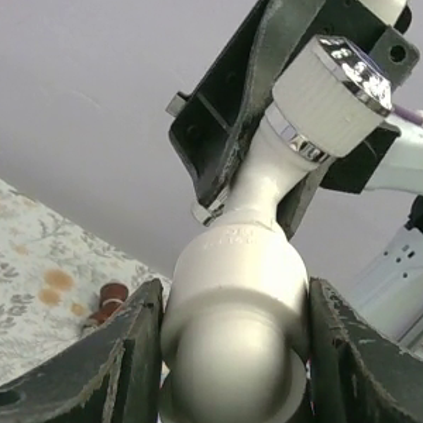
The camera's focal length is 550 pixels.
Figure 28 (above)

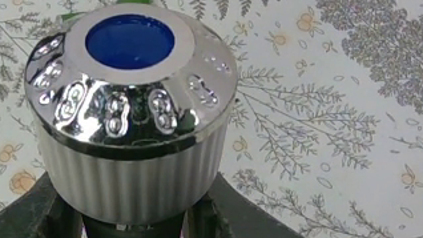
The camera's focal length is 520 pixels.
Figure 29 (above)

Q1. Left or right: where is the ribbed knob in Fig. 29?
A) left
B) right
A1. A)

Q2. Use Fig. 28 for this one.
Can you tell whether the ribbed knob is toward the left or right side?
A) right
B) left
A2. A)

